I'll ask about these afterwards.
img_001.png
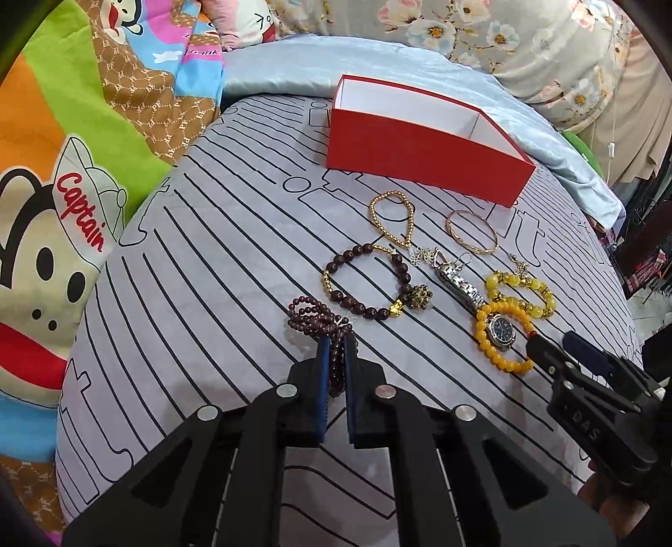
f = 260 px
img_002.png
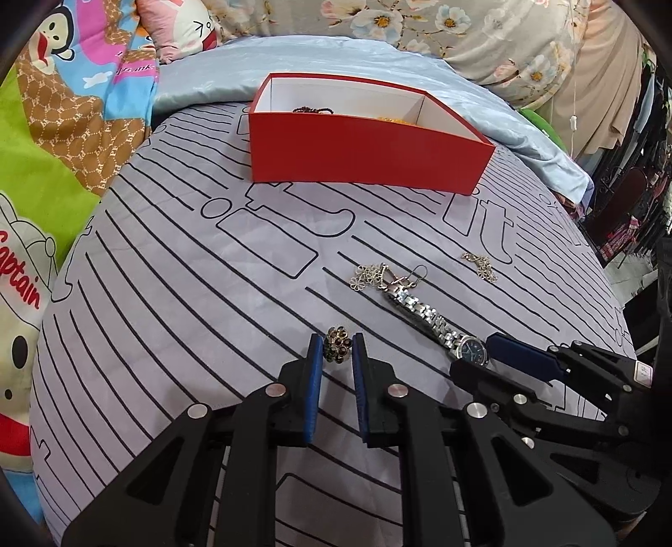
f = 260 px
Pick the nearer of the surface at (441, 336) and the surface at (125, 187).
surface at (441, 336)
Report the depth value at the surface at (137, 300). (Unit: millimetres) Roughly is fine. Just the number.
131
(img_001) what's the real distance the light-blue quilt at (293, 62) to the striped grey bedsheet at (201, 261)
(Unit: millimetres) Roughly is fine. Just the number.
513
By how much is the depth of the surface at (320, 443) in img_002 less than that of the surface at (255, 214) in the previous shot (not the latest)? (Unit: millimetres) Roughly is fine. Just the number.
92
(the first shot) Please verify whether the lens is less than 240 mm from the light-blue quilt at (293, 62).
No
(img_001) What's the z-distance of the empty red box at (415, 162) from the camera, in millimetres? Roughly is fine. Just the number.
232
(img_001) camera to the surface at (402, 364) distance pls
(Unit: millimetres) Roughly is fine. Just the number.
148
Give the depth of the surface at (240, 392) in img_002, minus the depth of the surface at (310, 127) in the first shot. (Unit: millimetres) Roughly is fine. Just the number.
-183
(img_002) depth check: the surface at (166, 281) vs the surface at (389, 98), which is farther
surface at (389, 98)
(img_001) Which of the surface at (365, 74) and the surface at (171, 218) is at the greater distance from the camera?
surface at (365, 74)
